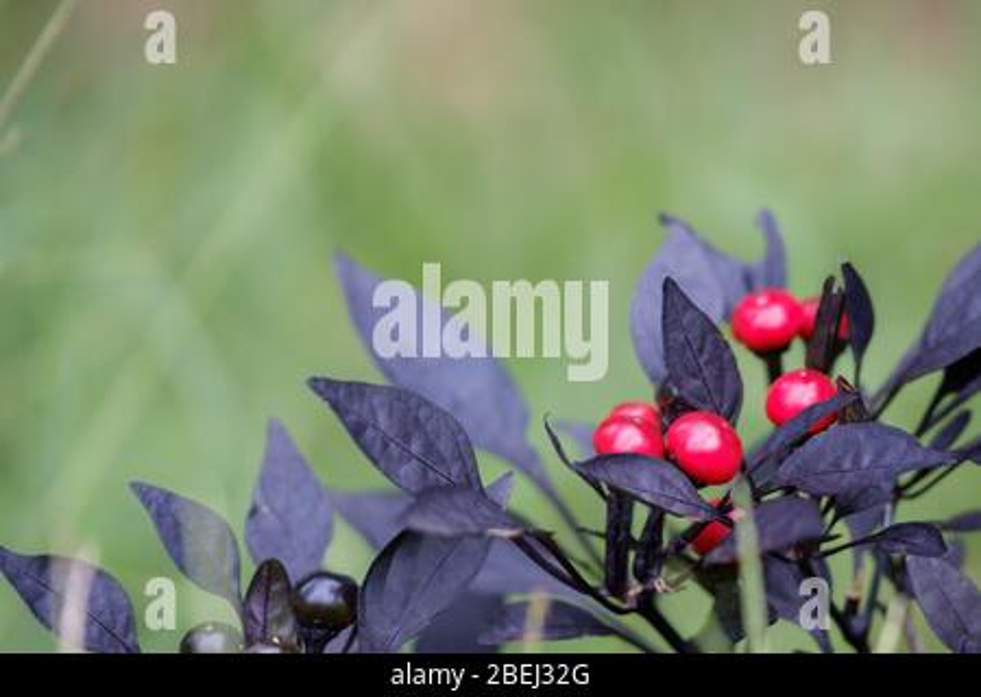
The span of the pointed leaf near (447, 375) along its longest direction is 5.4 centimetres.
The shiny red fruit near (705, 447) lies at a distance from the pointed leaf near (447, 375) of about 7.6 centimetres.
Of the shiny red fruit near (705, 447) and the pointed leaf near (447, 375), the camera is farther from the pointed leaf.
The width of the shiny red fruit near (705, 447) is 1.2 centimetres.
